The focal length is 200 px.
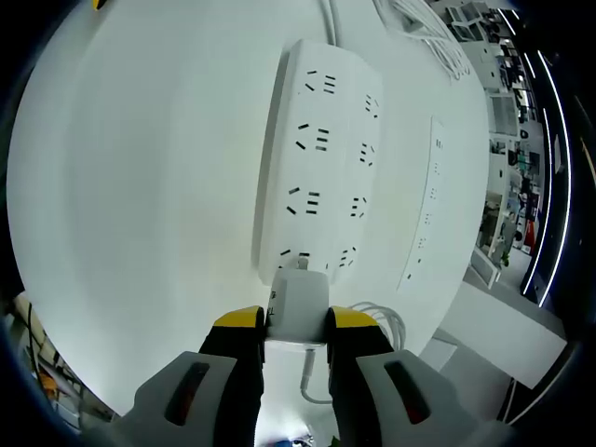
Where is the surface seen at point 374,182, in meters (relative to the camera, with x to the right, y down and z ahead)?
(0.084, -0.043, 0.199)

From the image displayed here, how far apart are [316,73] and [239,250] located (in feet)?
0.500

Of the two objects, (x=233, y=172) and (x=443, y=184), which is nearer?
(x=233, y=172)

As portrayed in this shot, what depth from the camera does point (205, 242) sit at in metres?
0.143

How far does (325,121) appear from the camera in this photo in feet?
0.412

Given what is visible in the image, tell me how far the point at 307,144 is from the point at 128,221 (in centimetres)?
14.8

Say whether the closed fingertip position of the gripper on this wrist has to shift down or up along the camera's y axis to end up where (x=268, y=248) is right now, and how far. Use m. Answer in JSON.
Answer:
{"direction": "up", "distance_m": 0.036}

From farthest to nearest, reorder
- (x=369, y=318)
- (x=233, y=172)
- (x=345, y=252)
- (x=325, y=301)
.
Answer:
1. (x=345, y=252)
2. (x=233, y=172)
3. (x=325, y=301)
4. (x=369, y=318)

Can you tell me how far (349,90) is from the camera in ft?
0.407

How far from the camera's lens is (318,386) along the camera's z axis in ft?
0.986

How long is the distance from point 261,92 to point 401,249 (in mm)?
264

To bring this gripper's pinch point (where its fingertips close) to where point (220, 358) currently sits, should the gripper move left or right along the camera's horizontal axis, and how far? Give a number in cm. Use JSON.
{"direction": "left", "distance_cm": 4.1}

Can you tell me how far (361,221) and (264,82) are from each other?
0.472 ft

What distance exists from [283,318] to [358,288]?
0.550 ft

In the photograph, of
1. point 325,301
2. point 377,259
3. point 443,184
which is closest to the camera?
point 325,301

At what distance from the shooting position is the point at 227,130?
0.417ft

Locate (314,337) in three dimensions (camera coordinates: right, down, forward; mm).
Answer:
(9, 62, 93)

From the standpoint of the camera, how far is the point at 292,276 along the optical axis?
119 mm

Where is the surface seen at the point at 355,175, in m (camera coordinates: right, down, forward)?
(0.046, -0.037, 0.147)

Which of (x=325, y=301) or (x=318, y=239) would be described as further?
(x=318, y=239)

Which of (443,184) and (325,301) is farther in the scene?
(443,184)

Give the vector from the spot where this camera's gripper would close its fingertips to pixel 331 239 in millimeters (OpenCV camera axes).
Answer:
(15, -42, 23)

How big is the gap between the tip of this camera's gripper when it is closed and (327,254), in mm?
41

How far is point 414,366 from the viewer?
0.047 meters

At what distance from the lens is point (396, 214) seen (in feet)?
0.757

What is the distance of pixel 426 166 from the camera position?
23.9cm

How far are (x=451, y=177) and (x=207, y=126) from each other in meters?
0.402
